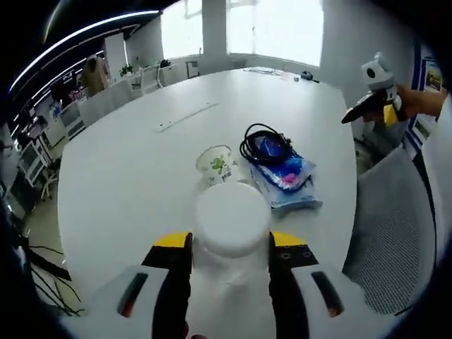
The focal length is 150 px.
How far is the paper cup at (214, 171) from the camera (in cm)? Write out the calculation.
Actual size: about 6.1 cm
Opposite edges: (203, 177), (235, 161)
Size in the image = sqrt((235 - 203)^2 + (177 - 161)^2) = 36 px
Depth = focal length * actual size / size in the image = 150 * 6.1 / 36 = 25.4 cm
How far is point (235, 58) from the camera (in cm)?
231.9
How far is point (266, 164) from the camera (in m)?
0.29
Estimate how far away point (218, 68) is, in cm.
256.9
